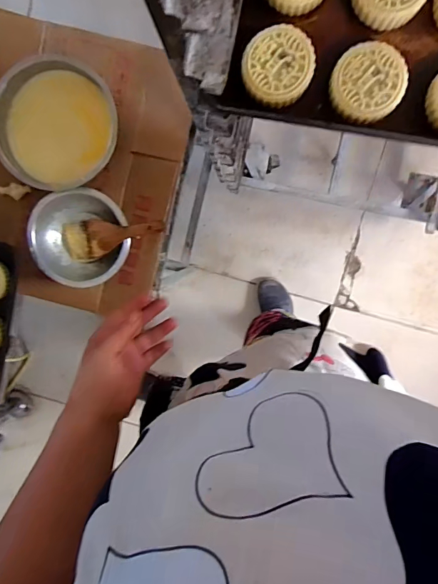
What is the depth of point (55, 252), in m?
0.77
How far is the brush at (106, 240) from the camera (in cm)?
79.9
